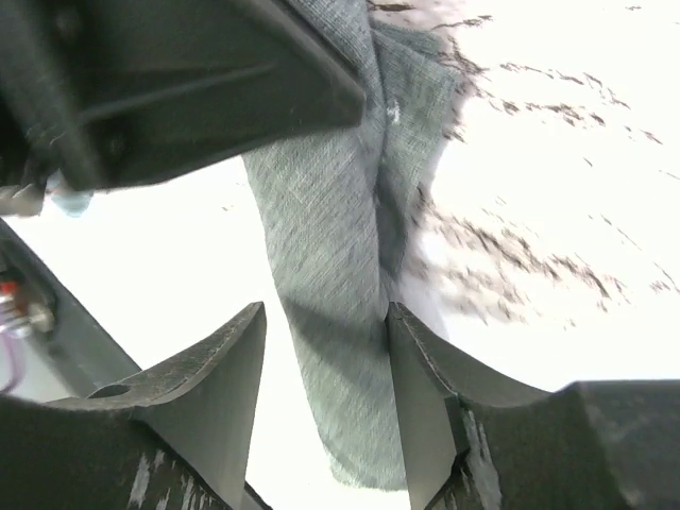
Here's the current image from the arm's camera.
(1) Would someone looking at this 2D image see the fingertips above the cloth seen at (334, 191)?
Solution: no
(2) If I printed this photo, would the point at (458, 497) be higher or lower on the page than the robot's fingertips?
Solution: lower
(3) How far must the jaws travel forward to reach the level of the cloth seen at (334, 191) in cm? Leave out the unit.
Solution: 3.0
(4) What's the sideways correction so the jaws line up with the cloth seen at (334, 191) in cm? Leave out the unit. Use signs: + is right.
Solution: 0.3
